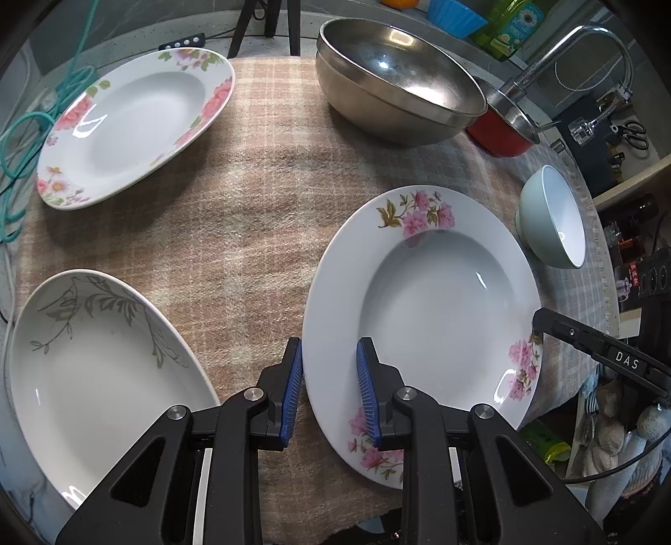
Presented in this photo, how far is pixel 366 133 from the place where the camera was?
0.618 feet

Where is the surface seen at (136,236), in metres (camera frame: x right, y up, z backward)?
(-0.122, 0.026, -0.128)

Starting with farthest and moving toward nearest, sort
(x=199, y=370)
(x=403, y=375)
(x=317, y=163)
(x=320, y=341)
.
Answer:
(x=317, y=163) > (x=403, y=375) > (x=320, y=341) > (x=199, y=370)

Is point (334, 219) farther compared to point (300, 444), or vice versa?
point (334, 219)

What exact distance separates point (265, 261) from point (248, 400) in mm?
89

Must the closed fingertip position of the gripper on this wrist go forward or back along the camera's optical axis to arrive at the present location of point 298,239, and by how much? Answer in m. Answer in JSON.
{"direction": "forward", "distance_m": 0.025}

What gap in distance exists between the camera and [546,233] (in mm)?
169

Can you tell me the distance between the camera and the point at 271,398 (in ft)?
0.256

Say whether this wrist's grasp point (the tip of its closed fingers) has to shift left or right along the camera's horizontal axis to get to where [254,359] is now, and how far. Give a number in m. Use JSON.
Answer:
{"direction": "left", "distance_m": 0.042}

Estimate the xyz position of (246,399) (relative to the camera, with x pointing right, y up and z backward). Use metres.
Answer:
(-0.027, -0.040, -0.075)

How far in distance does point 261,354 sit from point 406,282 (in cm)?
9.7

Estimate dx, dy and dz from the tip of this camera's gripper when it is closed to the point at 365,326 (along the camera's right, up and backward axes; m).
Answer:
(0.019, 0.009, -0.006)

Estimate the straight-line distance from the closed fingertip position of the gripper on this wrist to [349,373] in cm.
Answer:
1.9

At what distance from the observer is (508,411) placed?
143 millimetres

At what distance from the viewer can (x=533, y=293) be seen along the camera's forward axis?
168mm

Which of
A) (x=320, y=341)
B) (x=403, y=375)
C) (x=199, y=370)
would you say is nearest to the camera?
(x=199, y=370)

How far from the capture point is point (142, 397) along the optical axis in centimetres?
10.9

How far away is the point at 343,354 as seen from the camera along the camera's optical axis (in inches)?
4.75

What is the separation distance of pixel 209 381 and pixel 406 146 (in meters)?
0.222

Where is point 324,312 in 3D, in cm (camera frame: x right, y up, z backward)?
(-0.3, -1.7, -12.2)

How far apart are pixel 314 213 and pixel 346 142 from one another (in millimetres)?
69

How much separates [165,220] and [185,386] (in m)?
0.099

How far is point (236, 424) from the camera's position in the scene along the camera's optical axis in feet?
0.207

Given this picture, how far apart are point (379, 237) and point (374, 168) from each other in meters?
0.072

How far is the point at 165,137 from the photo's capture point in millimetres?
145

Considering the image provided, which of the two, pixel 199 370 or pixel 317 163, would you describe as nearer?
pixel 199 370
